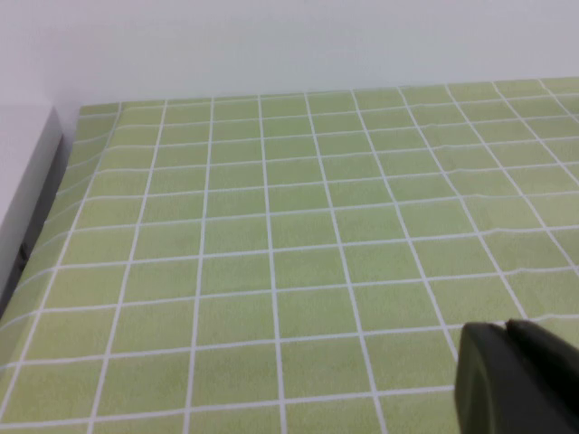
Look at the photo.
### How far off is the spot at pixel 433,247 from the spot at pixel 127,308? Use inches.
9.0 inches

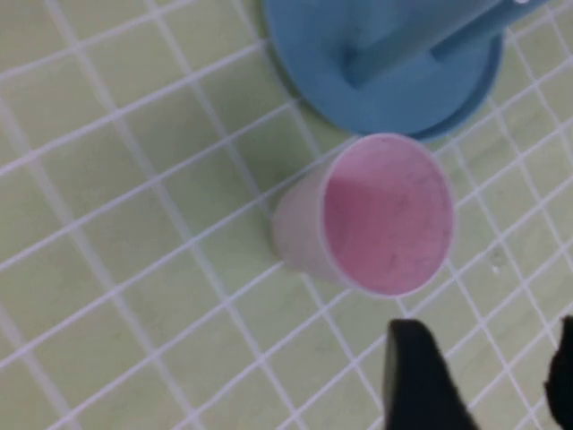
### How far off is the spot at pixel 156,55 from the spot at pixel 130,246? Use inches.
4.3 inches

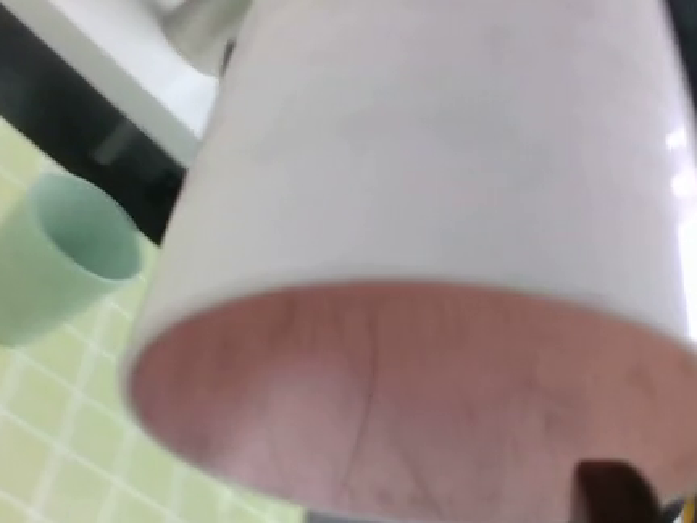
### How far off is the spot at pixel 186,89 from the spot at pixel 55,383? Use inches.
13.2 inches

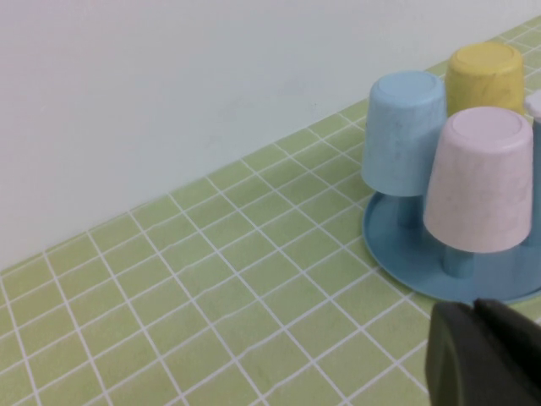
### How far off is the spot at pixel 218,134 from the spot at pixel 291,363? Use inches.
12.3 inches

